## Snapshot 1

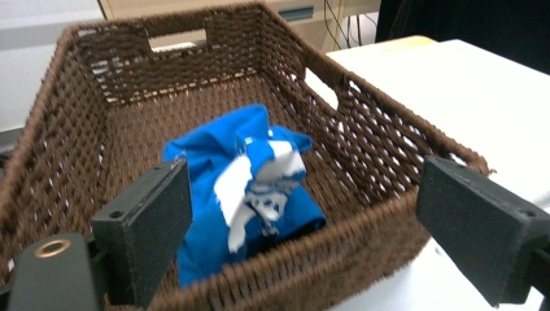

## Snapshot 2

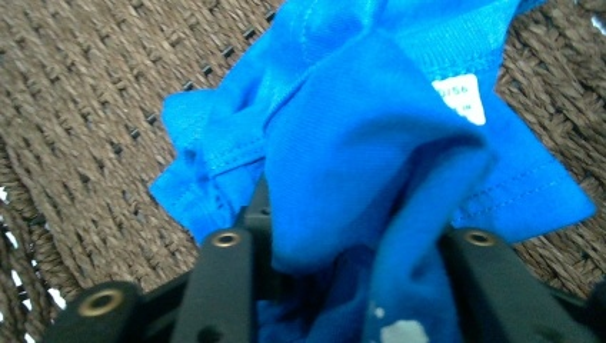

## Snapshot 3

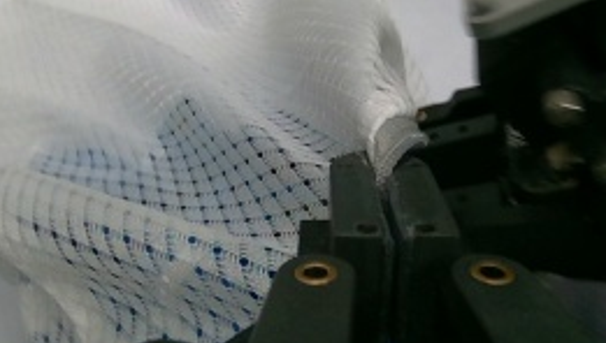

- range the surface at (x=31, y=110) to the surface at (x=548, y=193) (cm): 22.7
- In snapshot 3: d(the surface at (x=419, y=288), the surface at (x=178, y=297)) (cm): 12.3
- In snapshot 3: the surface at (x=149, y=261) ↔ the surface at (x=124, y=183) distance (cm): 5.8
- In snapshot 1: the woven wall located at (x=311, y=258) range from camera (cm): 13.1
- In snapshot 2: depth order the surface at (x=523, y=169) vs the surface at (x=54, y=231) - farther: surface at (x=54, y=231)
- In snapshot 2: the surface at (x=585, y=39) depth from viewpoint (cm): 11.1
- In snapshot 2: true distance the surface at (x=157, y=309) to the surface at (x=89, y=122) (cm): 12.1
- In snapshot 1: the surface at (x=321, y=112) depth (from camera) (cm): 31.8
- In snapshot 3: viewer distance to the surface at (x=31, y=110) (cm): 24.2
